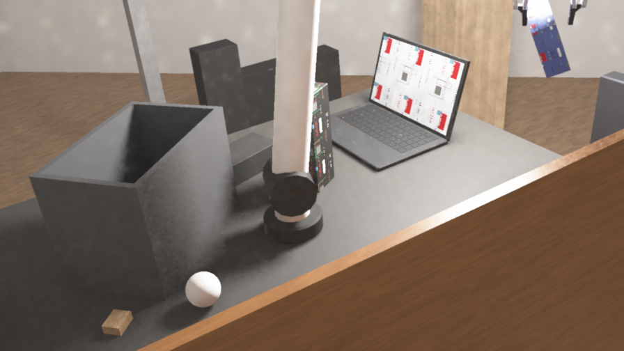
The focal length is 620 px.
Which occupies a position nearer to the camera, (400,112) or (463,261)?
(463,261)

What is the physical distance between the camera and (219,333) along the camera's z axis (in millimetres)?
639

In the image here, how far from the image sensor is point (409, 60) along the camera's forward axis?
151.0 centimetres

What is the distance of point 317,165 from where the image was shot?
1264 millimetres

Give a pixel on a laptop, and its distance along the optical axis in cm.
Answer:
(403,105), 153.8 cm

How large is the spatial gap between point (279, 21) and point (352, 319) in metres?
0.49

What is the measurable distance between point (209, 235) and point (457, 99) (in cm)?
63.0

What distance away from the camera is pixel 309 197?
1.11m

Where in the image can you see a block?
[117, 322]

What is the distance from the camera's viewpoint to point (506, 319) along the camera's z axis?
36.78 inches

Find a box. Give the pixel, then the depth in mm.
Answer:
[547,38], 1023 mm

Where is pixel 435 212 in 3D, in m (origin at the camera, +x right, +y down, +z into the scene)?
(0.238, 0.072, 1.194)

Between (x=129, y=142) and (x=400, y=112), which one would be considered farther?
(x=400, y=112)

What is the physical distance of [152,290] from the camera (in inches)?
40.63

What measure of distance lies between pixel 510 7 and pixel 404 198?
70.86 inches

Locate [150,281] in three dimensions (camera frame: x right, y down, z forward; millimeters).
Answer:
(-267, 174, 1023)

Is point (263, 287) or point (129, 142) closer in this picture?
point (263, 287)

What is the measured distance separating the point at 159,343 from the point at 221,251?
20.55 inches

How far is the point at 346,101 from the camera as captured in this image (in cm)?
169.4

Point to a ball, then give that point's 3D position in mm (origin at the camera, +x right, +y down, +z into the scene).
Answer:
(203, 289), at (-172, 180, 981)

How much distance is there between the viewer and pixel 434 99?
4.749 feet
